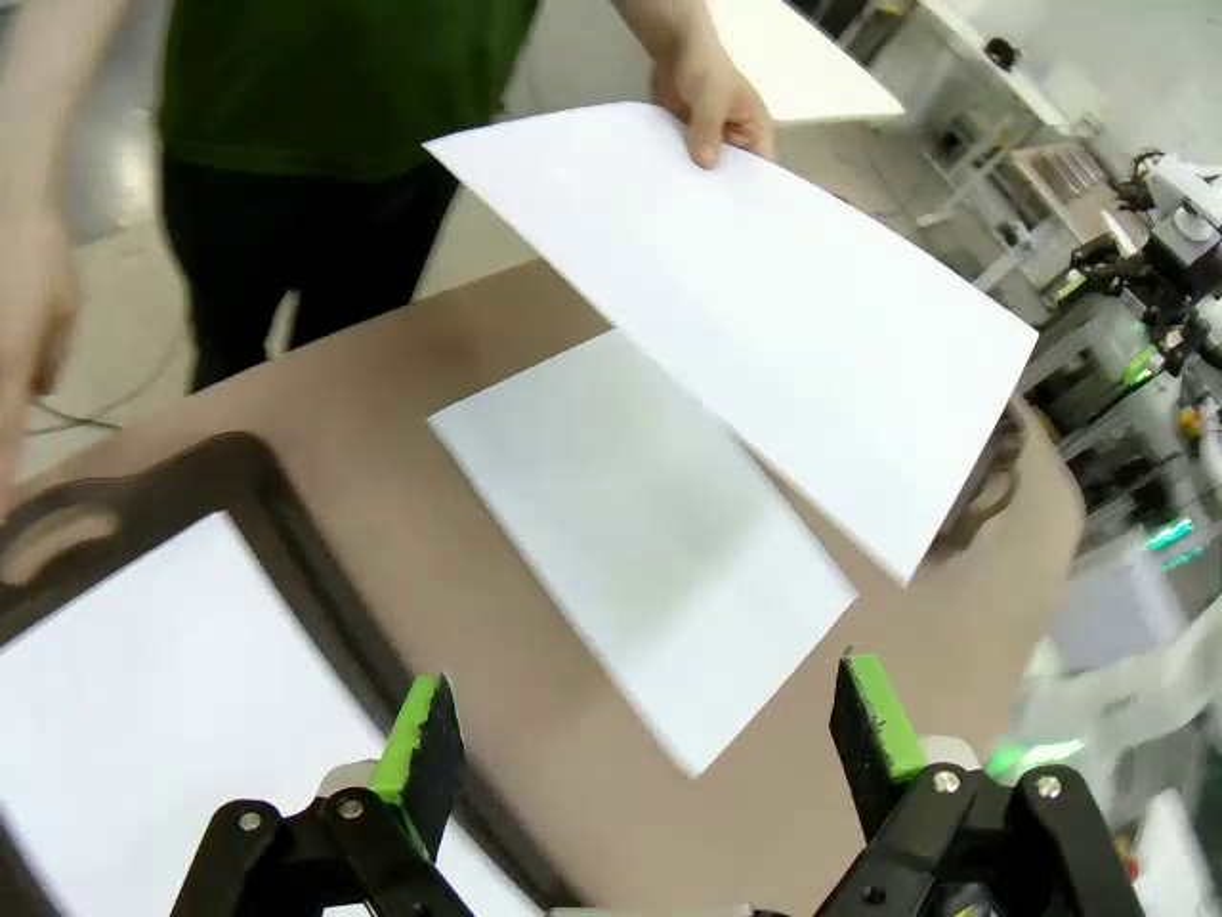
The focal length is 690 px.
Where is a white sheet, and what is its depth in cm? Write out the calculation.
Location: (669, 549)
Endpoints: (532, 367), (774, 690)
Apparent size = √((774 − 532)² + (690 − 367)²) = 404 px
Actual size ≈ 29.2 cm
Distance = focal length × actual size / apparent size = 690 × 29.2 / 404 = 49.9 cm
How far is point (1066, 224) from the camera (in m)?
1.57
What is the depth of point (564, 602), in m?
0.43
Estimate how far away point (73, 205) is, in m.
1.26
